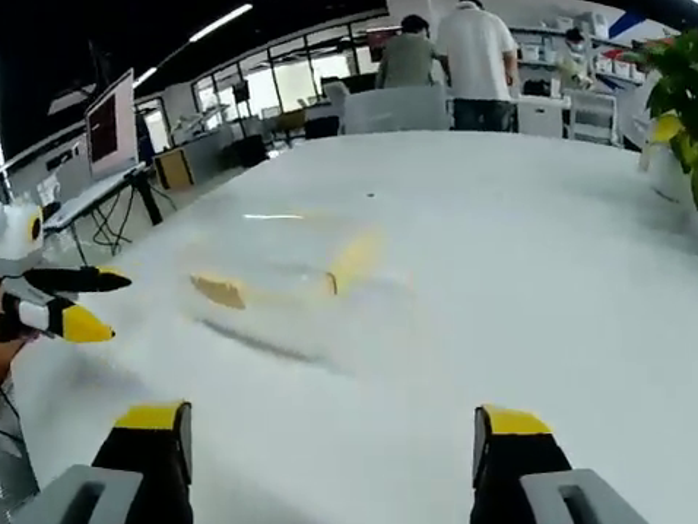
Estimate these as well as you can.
Looking at this photo, is the spot at pixel (552, 181) or the spot at pixel (541, 158) farther from where the picture was taken? -> the spot at pixel (541, 158)
Answer this for the image: the spot at pixel (76, 140) closer to the camera than the monitor located at (113, 126)? -> nope
How far into the scene is the spot at pixel (278, 146), counting from the camera? -> about 5022 mm
The spot at pixel (300, 85) vs the spot at pixel (102, 348): is the first one nearer the camera? -> nope
870 mm — is the spot at pixel (377, 174) closer than that to the camera? -> yep
Estimate the real-world distance between the monitor located at (113, 126) and the spot at pixel (278, 146). -> about 4796 mm
